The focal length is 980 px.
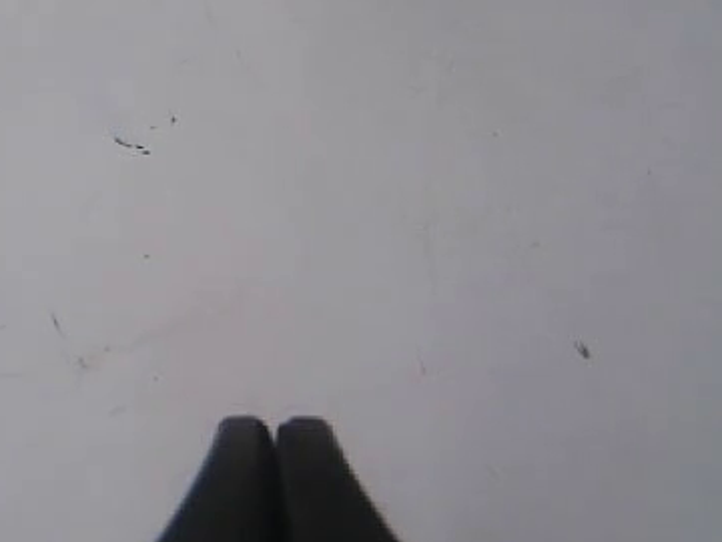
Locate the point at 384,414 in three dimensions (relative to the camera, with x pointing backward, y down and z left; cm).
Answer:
(-24.7, 3.5, -0.5)

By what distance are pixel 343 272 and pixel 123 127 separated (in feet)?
0.309

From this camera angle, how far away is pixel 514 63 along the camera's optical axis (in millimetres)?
332

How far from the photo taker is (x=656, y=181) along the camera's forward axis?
0.977 feet

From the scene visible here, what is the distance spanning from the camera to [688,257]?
0.280m

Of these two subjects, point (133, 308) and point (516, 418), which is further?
point (133, 308)

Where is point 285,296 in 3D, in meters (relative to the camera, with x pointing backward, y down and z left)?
(-0.270, 0.007, 0.021)

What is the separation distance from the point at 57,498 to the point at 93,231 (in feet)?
0.278

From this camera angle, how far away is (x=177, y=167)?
0.988 ft

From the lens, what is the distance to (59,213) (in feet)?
0.949

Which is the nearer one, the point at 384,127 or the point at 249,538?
the point at 249,538

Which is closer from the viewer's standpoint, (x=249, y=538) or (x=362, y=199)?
(x=249, y=538)

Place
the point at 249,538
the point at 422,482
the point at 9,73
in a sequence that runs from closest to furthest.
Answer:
the point at 249,538, the point at 422,482, the point at 9,73

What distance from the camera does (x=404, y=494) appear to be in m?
0.234

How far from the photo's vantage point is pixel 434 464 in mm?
238

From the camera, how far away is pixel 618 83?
1.066 feet

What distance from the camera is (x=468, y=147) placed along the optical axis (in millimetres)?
307

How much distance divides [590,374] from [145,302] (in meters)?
0.118

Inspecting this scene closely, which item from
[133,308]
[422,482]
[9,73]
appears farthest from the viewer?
[9,73]

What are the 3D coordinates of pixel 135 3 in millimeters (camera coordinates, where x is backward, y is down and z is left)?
(-355, -99, 83)

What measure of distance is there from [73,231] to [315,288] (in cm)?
7.5

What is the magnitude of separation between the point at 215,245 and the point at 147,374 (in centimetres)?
4.6

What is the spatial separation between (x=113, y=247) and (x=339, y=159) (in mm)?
75
